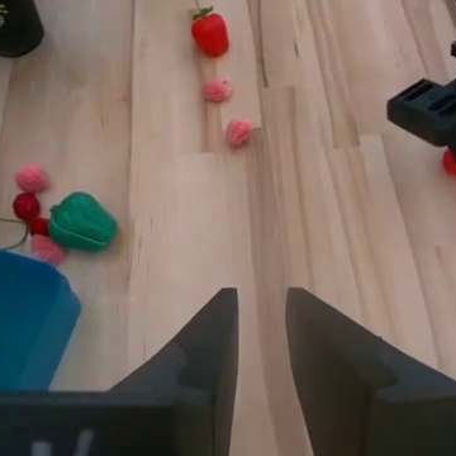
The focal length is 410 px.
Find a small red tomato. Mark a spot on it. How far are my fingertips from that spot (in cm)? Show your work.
Where the fingertips would meet: at (267, 299), depth ≈ 10.9 cm
Small red tomato: at (210, 36), depth ≈ 44.2 cm
Ahead = object depth - fingertip depth = 44.2 - 10.9 = 33.3 cm
Right of the fingertips ≈ -2.9 cm
Down from the fingertips ≈ -22.8 cm
Straight-line distance = √(ahead² + right² + down²) = √(33.3² + (-2.9)² + (-22.8)²) = 40.5 cm
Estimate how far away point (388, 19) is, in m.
0.479
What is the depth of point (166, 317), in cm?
35.5
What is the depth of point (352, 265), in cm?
36.9
